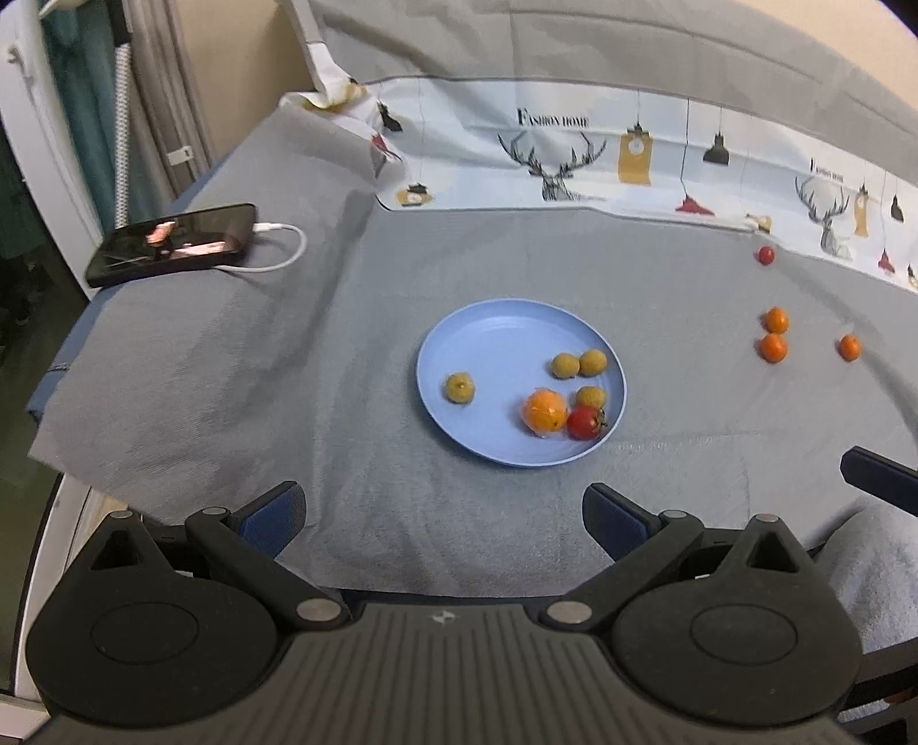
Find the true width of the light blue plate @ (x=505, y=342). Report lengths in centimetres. Around 19.5 centimetres, I'd say.
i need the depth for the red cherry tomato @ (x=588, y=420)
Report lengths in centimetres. About 34.8 centimetres from the camera.
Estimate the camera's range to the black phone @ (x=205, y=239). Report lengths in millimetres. Depth: 289 millimetres.
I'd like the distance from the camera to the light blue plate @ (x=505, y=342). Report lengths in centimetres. Approximately 42.8 centimetres.
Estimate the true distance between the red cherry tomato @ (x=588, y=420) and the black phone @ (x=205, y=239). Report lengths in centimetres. My estimate is 35.1 centimetres.
